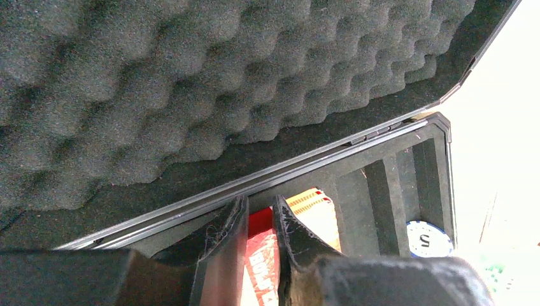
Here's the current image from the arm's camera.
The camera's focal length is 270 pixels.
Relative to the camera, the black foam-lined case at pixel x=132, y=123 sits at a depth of 11.1 centimetres.
